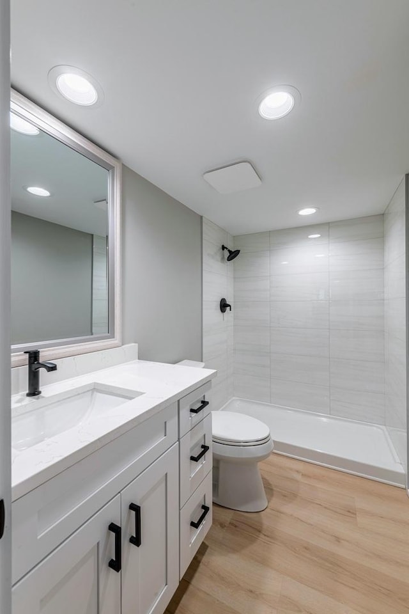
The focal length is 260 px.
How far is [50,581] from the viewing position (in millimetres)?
566

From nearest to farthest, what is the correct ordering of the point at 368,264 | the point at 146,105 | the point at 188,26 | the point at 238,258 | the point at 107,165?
the point at 188,26, the point at 146,105, the point at 107,165, the point at 368,264, the point at 238,258

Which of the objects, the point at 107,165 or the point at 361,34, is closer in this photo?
the point at 361,34

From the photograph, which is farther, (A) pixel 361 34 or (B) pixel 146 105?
(B) pixel 146 105

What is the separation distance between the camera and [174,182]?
1.84 meters

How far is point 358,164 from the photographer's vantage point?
63.9 inches

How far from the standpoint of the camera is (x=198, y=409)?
1.17 m

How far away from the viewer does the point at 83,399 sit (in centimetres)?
112

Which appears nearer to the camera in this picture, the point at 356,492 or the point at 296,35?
the point at 296,35

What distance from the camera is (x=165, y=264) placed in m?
1.97

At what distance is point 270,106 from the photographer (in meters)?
1.16

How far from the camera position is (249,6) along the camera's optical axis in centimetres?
76

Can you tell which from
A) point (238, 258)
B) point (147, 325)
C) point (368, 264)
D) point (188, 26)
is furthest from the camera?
point (238, 258)

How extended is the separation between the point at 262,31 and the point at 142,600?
6.24ft

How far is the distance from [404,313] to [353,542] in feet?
4.72

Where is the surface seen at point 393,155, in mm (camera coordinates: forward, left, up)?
(1523, -1121, 901)

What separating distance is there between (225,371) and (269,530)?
1.61m

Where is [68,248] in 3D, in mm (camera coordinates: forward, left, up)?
(1337, 707, 305)

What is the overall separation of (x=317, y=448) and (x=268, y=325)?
4.35 feet

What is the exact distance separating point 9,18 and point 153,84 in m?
0.87

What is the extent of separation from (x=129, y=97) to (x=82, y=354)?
3.88 feet

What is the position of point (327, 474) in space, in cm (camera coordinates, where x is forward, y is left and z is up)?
(201, -96, -131)

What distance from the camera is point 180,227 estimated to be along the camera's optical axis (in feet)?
7.12
